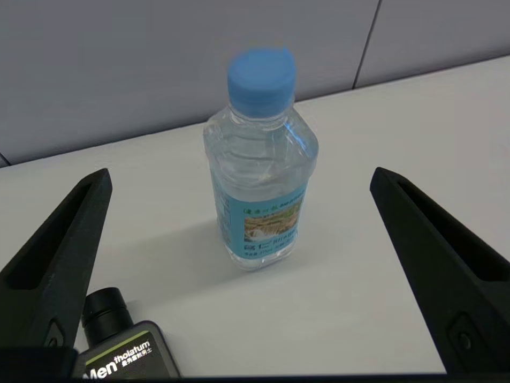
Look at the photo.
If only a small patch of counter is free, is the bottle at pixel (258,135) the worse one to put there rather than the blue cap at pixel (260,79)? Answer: Yes
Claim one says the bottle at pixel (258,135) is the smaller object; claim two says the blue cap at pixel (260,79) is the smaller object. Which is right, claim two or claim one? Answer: Claim two
